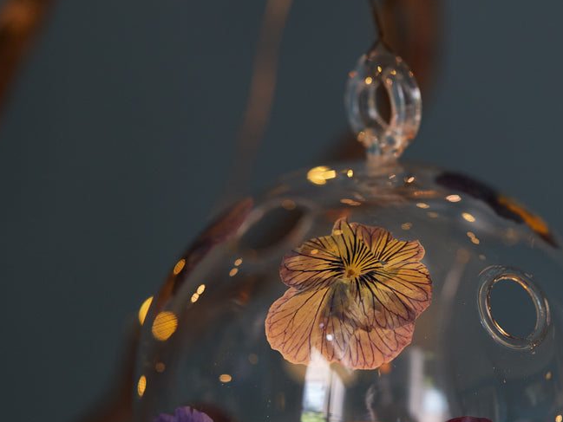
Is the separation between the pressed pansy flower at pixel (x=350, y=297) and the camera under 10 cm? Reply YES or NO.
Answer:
NO
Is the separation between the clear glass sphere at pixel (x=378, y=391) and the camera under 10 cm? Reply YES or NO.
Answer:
NO
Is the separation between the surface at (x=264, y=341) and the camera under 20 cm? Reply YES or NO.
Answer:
NO
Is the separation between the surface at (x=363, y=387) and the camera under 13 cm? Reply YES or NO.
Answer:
NO
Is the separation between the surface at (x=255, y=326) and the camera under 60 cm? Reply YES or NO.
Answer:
YES
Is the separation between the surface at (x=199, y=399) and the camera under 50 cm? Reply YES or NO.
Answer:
YES
